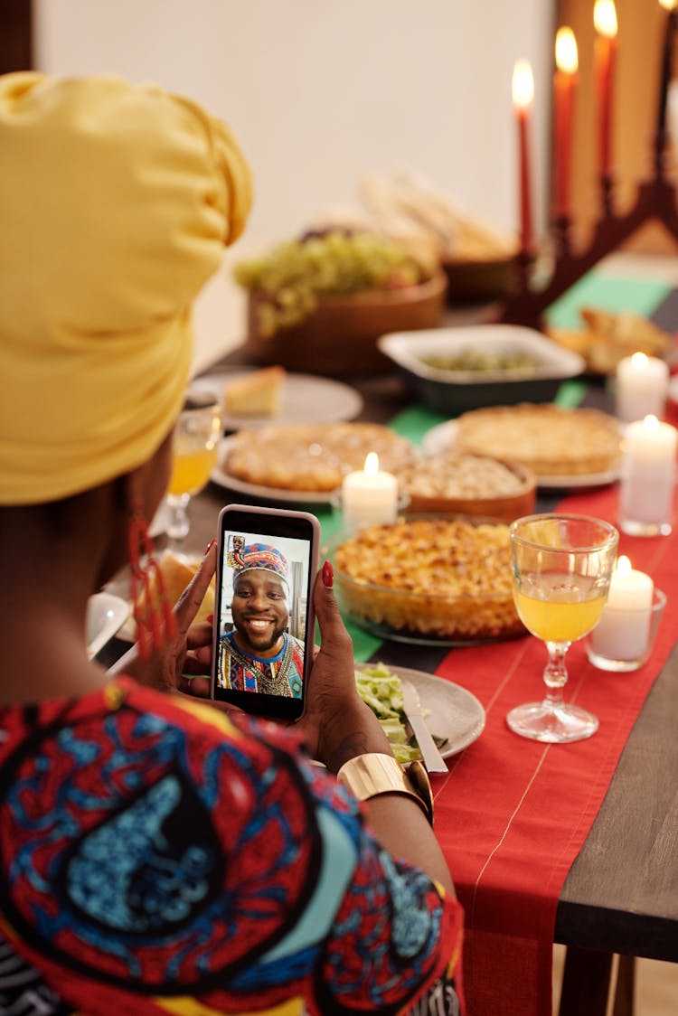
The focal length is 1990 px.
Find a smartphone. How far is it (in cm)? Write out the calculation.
Location: (264, 609)
Edges: (262, 715), (267, 508)
Size in pixels = sqrt((267 - 262)^2 + (715 - 508)^2) = 207 px
Physical size: about 15.1 cm
Distance from the camera = focal length * physical size / size in pixels = 1990 * 15.1 / 207 = 145.2 cm
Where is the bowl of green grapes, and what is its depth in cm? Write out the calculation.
Location: (335, 301)
Edges: (248, 313), (446, 286)
Size in pixels = sqrt((446 - 248)^2 + (313 - 286)^2) = 200 px
Physical size: about 24.4 cm
Distance from the camera = focal length * physical size / size in pixels = 1990 * 24.4 / 200 = 242.8 cm
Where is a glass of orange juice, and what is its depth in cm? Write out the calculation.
Location: (560, 607)
Edges: (551, 742), (565, 514)
Size in pixels = sqrt((565 - 551)^2 + (742 - 514)^2) = 228 px
Physical size: about 17.7 cm
Distance from the camera = focal length * physical size / size in pixels = 1990 * 17.7 / 228 = 154.5 cm
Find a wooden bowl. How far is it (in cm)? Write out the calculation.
Location: (346, 329)
Edges: (247, 355), (444, 303)
Size in pixels = sqrt((444 - 247)^2 + (355 - 303)^2) = 204 px
Physical size: about 25.1 cm
Distance from the camera = focal length * physical size / size in pixels = 1990 * 25.1 / 204 = 244.8 cm
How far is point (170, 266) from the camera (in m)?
1.195
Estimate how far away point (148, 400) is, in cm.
122.1
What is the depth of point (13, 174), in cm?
117.6
